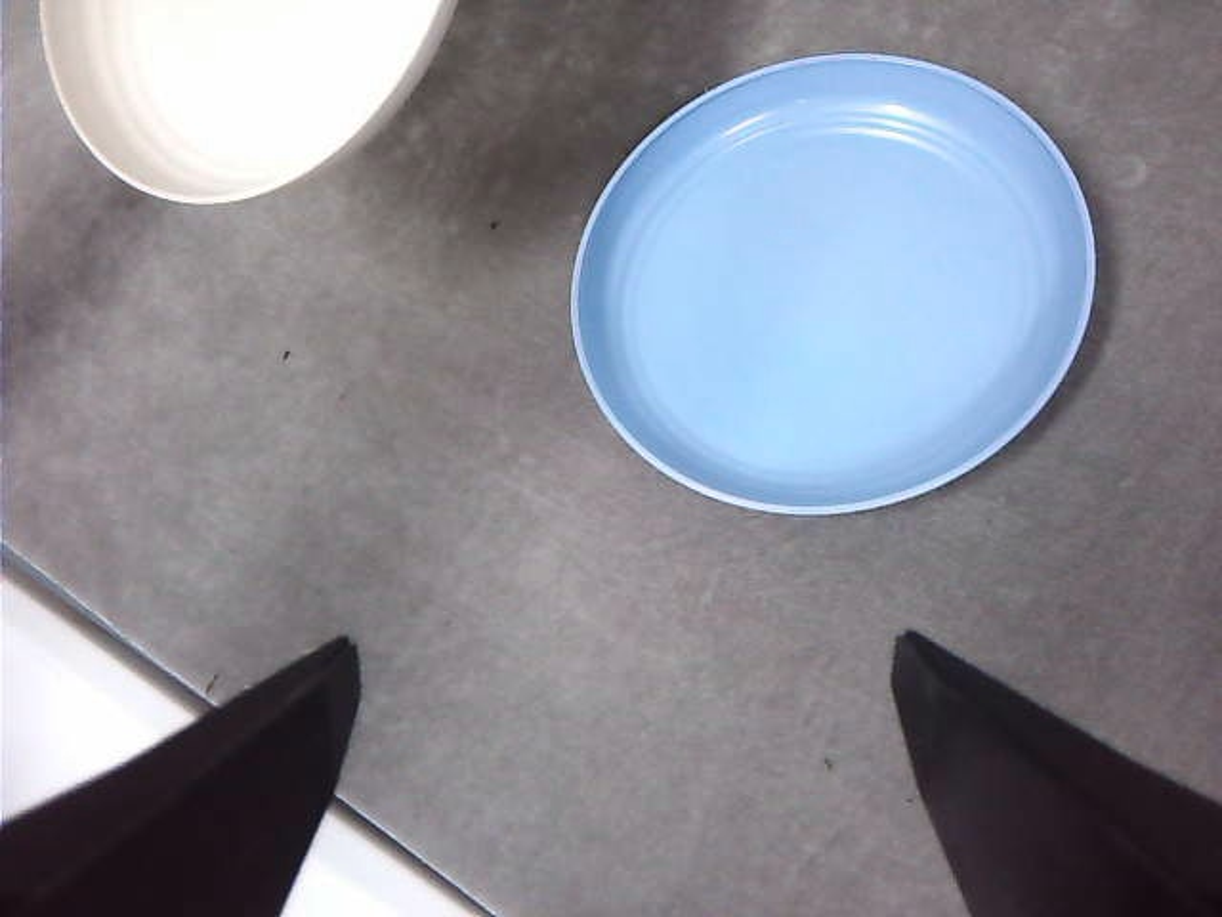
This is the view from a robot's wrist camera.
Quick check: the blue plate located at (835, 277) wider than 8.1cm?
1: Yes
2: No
1
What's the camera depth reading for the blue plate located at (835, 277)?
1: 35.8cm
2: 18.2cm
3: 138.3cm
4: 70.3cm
1
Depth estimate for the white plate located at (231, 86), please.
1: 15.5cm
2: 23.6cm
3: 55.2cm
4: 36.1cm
4
